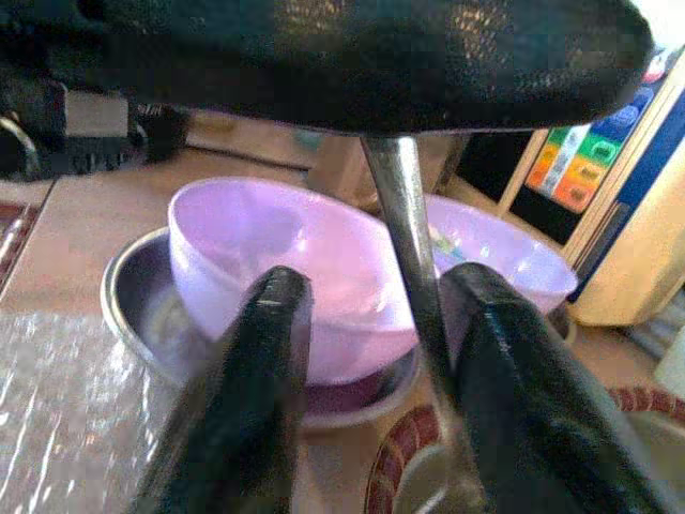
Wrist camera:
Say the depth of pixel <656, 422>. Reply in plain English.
I'd say 31.4 centimeters.
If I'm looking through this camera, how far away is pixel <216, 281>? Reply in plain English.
Roughly 15.8 centimeters.
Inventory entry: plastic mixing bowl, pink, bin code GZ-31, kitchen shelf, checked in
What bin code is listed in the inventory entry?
GZ-31
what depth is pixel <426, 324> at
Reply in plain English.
Roughly 8.8 centimeters.
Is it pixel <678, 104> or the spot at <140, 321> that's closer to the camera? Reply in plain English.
That's the spot at <140, 321>.
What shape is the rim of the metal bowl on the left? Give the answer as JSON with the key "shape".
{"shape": "round"}
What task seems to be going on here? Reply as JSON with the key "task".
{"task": "handling bowls and utensils on a tabletop with a gripper"}
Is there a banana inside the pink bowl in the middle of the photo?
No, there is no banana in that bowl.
